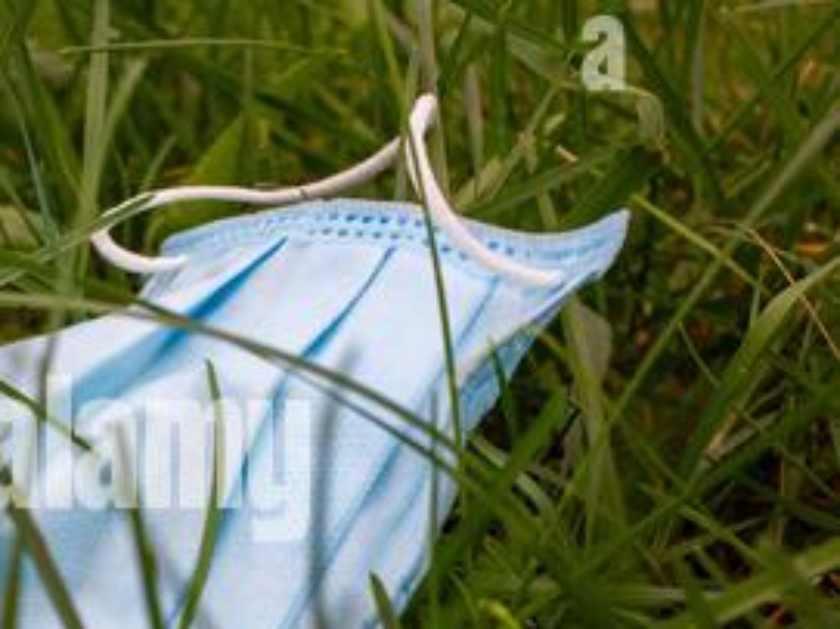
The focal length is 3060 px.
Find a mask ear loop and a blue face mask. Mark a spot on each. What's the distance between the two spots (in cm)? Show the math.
Mask ear loop: pixel (314, 193), depth: about 56.9 cm
Blue face mask: pixel (153, 460), depth: about 50.6 cm
Offset across the image: about 5.9 cm
Depth offset = 56.9 - 50.6 = 6.3 cm
Straight-line distance = sqrt(offset across the image^2 + depth offset^2) = sqrt(5.9^2 + 6.3^2) = 8.6 cm
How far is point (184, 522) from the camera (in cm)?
49.7
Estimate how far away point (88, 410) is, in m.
0.523
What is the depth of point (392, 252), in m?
0.539
